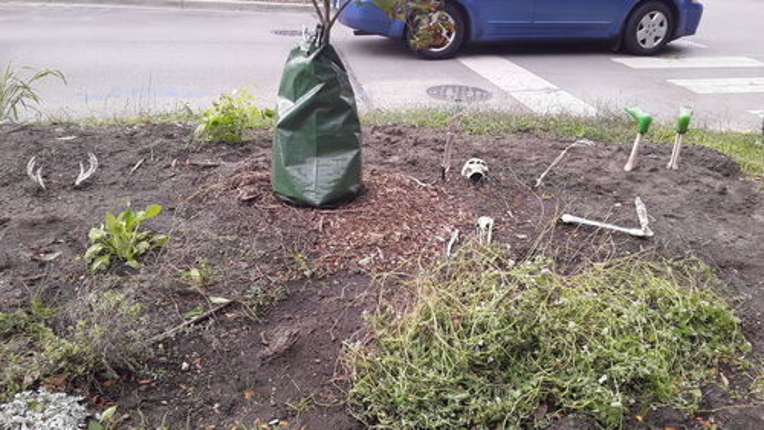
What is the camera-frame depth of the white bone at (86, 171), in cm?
410.4
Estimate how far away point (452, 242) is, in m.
3.44
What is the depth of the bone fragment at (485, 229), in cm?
352.3
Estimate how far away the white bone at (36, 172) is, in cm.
402.0
